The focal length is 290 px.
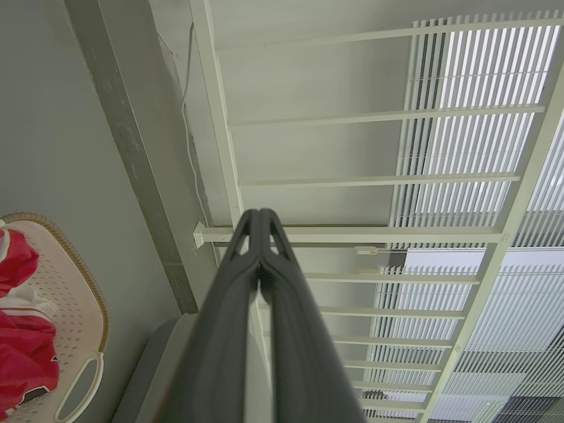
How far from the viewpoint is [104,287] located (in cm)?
62.4

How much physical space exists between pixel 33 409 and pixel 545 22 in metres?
1.299

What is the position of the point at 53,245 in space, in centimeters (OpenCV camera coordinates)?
(-32.6, 5.0, 37.0)

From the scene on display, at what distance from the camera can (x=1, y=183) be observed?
38.9cm

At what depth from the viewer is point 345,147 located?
1.052m

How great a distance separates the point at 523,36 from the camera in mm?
757

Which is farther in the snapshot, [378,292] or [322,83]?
[378,292]

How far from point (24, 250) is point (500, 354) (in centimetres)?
191.1

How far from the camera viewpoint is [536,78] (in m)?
0.798

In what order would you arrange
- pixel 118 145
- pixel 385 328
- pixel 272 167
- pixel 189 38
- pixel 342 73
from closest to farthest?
pixel 118 145, pixel 189 38, pixel 342 73, pixel 272 167, pixel 385 328

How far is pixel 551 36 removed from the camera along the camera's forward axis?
2.452 feet

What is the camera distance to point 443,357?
128.3cm

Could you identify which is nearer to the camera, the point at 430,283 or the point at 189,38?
the point at 189,38

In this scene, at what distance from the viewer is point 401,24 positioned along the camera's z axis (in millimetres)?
820

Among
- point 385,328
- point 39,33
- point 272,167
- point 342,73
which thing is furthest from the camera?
point 385,328

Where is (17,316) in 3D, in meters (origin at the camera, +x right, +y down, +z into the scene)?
(-0.399, 0.161, 0.381)

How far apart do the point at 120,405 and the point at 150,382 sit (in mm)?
87

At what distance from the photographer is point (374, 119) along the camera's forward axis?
74.8 centimetres

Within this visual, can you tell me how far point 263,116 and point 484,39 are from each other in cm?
64.9

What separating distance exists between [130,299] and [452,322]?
124.5 centimetres

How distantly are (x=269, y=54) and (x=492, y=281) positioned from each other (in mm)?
1036

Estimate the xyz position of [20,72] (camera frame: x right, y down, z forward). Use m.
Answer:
(-0.444, -0.238, 0.416)
